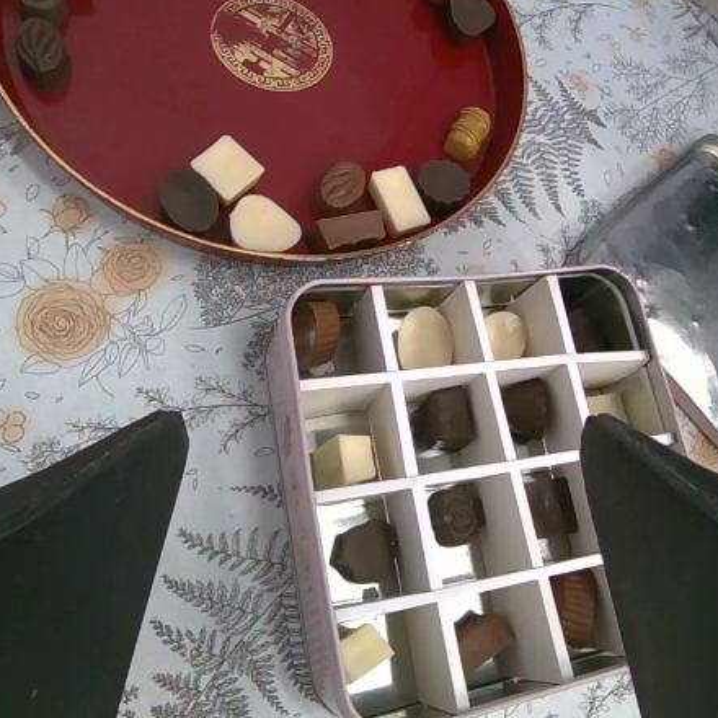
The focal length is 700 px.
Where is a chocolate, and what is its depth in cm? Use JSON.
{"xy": [46, 66], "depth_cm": 33.9}
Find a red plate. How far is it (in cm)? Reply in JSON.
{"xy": [367, 77], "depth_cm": 41.3}
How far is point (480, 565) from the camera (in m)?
0.327
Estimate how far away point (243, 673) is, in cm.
29.0
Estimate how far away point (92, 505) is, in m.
0.104
